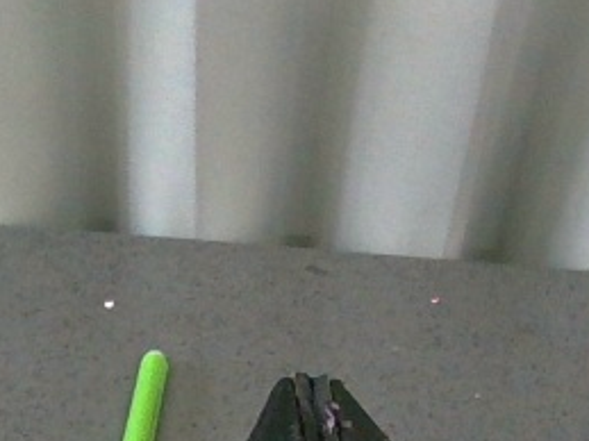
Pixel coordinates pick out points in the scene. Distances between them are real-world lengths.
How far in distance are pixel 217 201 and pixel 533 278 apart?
22.3 cm

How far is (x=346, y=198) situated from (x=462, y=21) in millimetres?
148

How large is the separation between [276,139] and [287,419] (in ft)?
1.72

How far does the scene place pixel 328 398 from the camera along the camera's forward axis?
94 millimetres

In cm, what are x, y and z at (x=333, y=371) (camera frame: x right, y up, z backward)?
(2.1, -8.7, -52.9)

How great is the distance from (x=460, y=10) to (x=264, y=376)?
245mm

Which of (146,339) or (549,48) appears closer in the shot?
(146,339)

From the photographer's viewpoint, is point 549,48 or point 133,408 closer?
point 133,408

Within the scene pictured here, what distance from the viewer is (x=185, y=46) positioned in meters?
0.55

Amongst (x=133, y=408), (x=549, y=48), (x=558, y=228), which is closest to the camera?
(x=133, y=408)

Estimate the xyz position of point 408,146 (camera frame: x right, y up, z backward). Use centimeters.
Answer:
(7.3, 4.8, -60.2)

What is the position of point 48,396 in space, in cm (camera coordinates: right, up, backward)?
(-13.4, -9.6, -48.6)

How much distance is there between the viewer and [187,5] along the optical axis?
53.5cm

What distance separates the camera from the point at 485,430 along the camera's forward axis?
0.50 m

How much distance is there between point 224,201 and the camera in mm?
621

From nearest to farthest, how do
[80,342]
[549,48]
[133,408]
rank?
[133,408] < [80,342] < [549,48]

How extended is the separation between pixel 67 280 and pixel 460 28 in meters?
0.29

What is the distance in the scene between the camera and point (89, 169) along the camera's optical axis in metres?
0.63

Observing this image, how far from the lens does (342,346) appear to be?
0.55 meters

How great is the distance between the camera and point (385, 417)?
501mm

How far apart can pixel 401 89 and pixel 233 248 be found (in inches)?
6.24

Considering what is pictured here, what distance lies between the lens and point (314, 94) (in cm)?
59.8

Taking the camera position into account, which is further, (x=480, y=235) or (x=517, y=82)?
(x=480, y=235)
